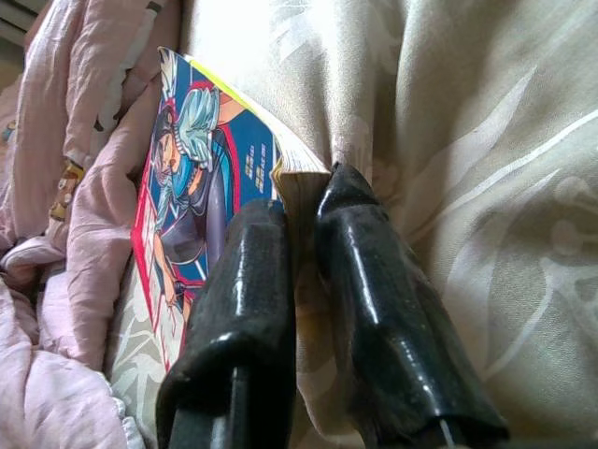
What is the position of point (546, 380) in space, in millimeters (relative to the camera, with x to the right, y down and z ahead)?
(55, 36, 83)

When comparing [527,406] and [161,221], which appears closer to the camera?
[527,406]

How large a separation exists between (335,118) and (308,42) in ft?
0.149

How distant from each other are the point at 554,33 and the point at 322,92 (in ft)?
0.225

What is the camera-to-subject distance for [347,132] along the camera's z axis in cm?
11.4

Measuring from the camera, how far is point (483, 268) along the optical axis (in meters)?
0.093

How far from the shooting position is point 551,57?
92mm

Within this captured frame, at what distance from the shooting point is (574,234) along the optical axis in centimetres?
8.3

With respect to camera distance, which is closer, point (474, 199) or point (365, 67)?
point (474, 199)

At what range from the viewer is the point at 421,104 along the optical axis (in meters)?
0.111

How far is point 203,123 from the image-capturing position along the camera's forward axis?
18.4 centimetres

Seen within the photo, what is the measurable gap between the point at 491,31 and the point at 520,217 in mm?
54

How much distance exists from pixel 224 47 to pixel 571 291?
22.4 centimetres

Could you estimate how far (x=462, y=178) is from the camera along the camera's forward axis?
0.100 metres

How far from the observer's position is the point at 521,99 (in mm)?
94

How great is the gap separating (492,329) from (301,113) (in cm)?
9.4

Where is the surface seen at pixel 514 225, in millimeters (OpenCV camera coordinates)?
(52, 1, 90)

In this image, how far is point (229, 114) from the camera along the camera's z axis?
0.510 ft

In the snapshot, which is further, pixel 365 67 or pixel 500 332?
pixel 365 67

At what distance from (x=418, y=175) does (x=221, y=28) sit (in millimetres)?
201

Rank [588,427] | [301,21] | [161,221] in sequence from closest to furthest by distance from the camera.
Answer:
[588,427]
[301,21]
[161,221]

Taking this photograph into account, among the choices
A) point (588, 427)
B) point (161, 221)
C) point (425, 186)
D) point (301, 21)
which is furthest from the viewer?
point (161, 221)

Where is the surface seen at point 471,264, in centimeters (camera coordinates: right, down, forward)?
(4.4, 1.1, 9.5)
